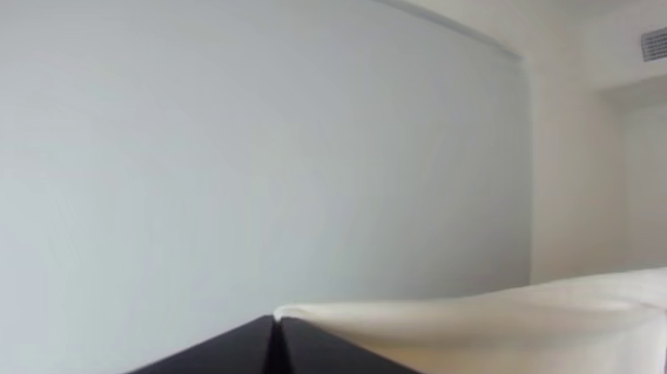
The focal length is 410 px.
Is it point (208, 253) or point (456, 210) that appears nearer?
point (208, 253)

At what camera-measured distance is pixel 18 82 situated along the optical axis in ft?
2.116

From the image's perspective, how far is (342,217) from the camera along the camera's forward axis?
935 mm

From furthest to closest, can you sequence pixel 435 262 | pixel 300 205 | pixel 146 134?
pixel 435 262, pixel 300 205, pixel 146 134

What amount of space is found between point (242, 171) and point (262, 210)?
0.306 feet

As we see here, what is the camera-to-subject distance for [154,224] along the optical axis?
754 millimetres

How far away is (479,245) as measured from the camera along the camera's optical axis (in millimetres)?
1128

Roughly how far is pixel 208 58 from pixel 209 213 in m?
0.345

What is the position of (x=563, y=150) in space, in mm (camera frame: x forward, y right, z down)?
(1374, 885, -154)

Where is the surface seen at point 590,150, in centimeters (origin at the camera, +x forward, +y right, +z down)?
(148.5, 110.8, -17.6)

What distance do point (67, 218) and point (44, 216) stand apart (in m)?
0.052

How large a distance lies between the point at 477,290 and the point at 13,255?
3.895ft

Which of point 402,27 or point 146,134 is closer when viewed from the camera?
point 146,134

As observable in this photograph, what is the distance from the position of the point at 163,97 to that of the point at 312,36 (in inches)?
15.35

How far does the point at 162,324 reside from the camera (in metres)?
0.739

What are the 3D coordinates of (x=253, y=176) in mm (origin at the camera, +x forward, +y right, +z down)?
(852, -170, -23)

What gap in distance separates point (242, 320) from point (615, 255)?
1.742 meters

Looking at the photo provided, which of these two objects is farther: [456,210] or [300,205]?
[456,210]

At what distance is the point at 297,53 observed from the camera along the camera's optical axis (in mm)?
924

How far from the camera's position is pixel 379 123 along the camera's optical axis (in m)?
1.003

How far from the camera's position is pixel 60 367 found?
2.070ft

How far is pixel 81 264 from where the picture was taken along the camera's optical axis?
681mm

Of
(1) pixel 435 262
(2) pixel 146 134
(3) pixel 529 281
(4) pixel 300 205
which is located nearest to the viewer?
(2) pixel 146 134
